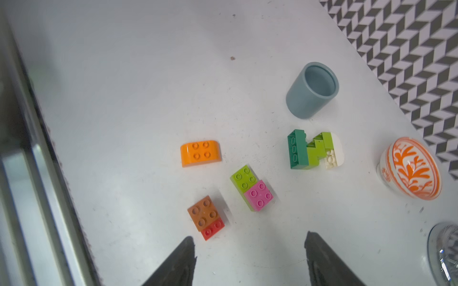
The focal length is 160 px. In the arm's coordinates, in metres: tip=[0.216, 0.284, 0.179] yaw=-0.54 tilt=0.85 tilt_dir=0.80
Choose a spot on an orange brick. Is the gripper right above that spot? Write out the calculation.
Orange brick: at (200, 152)
Spot straight below the gripper: (215, 224)
Gap right in the picture ~ -0.029 m
Gap up in the picture ~ 0.098 m
Picture right, in the arm's axes = (cos(yaw), sin(yaw)) = (cos(-0.54), sin(-0.54)) = (0.858, -0.514)
Picture up, in the arm's axes = (-sin(yaw), cos(yaw)) = (0.514, 0.858)
Move = gap right * picture right + gap up * picture up = -0.029 * (0.858, -0.514) + 0.098 * (0.514, 0.858) = (0.025, 0.099) m
Goal = tip + move = (0.216, 0.284) + (0.025, 0.099) = (0.241, 0.383) m
Length of the move = sqrt(0.025**2 + 0.099**2) = 0.102 m
Lined up (within 0.02 m)? 0.102 >= 0.02, so no
